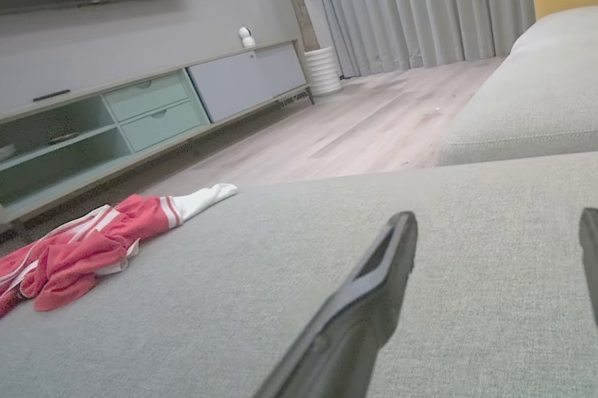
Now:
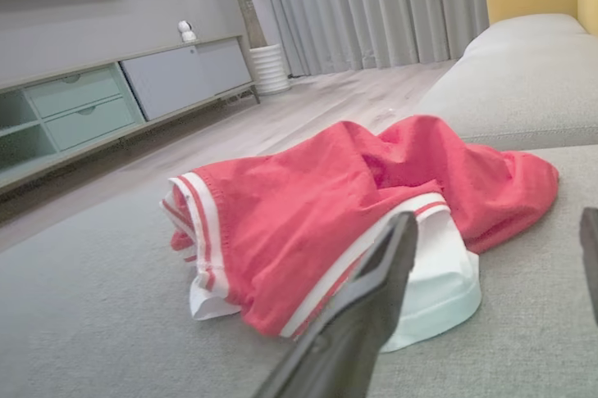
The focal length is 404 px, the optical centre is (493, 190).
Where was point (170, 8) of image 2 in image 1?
[230, 15]
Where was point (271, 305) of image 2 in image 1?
hidden
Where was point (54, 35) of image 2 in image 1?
[128, 44]
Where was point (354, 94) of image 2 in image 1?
[403, 93]
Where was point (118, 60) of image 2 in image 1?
[185, 66]
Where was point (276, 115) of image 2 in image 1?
[329, 116]
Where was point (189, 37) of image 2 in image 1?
[248, 42]
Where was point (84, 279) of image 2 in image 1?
[155, 285]
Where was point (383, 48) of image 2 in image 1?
[430, 47]
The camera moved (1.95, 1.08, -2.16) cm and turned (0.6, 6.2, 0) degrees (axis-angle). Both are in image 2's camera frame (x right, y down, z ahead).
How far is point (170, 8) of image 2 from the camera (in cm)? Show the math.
Match in image 1: (230, 15)
Lens distortion: too large to triangulate
Depth ≈ 271.6 cm
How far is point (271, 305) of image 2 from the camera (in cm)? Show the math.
Match in image 1: hidden, so can't triangulate
Depth ≈ 23.8 cm
